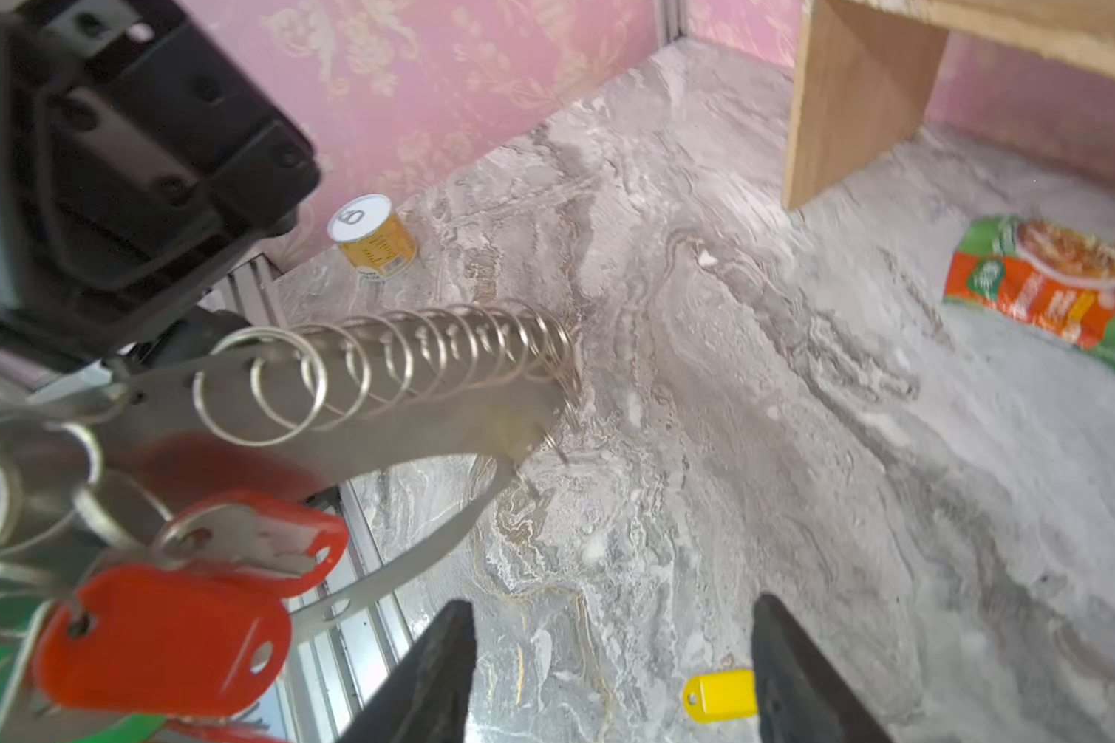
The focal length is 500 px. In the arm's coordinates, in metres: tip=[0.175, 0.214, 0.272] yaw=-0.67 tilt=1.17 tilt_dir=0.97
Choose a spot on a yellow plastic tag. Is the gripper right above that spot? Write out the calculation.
Yellow plastic tag: pixel (720, 697)
Where the gripper would land: (677, 734)
Offset right in the image ≈ 0.027 m
Offset up in the image ≈ 0.016 m
Image right, in the arm's axes = (cos(yaw), sin(yaw)) = (cos(-0.67), sin(-0.67)) = (0.784, -0.621)
Image up, in the arm's axes = (-sin(yaw), cos(yaw)) = (0.621, 0.784)
Move = offset right * image right + offset up * image up = 0.027 * (0.784, -0.621) + 0.016 * (0.621, 0.784) = (0.031, -0.004) m
Target = tip + move = (0.175, 0.214) + (0.031, -0.004) = (0.206, 0.210) m
Length of the move = sqrt(0.031^2 + (-0.004)^2) = 0.031 m
Lined up (within 0.02 m)? 0.031 >= 0.02, so no
